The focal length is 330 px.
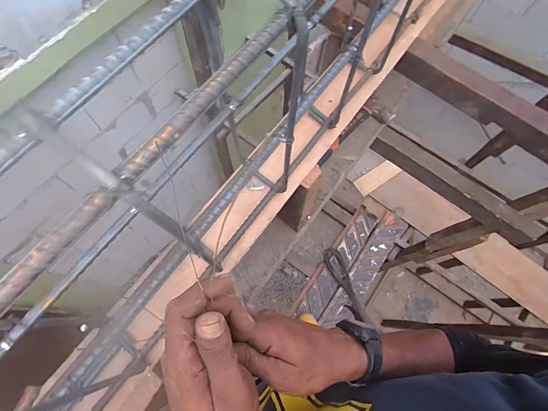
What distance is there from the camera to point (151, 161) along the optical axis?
0.612 feet

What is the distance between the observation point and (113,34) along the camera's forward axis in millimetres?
1318

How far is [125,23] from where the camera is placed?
132.5cm

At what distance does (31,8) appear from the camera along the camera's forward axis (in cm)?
101.6

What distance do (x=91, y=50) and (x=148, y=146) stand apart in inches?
56.44

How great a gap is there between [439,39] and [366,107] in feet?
1.079

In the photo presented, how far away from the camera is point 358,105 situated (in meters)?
0.603

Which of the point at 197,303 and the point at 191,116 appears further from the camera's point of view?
the point at 197,303

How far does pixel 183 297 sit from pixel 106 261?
0.407m

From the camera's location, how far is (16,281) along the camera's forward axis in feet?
0.514

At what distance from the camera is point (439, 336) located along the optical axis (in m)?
0.388

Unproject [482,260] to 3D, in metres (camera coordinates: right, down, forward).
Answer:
(0.990, 0.262, 1.544)

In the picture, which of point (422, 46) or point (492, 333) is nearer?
point (422, 46)

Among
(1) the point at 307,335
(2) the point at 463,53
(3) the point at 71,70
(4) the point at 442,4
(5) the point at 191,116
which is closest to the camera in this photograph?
(5) the point at 191,116

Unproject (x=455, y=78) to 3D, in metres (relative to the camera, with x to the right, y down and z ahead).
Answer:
(0.359, -0.252, 0.645)

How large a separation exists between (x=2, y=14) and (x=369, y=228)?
1.550m

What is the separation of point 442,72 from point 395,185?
1122 mm

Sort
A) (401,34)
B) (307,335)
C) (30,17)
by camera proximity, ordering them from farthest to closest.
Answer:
(30,17) > (401,34) > (307,335)

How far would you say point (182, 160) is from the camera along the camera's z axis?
0.354 meters

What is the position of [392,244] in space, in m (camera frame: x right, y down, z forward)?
(0.564, 0.187, 1.558)

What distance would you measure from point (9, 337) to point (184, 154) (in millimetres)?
228

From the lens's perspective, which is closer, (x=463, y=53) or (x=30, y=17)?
(x=30, y=17)

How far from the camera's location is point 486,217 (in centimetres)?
90.0
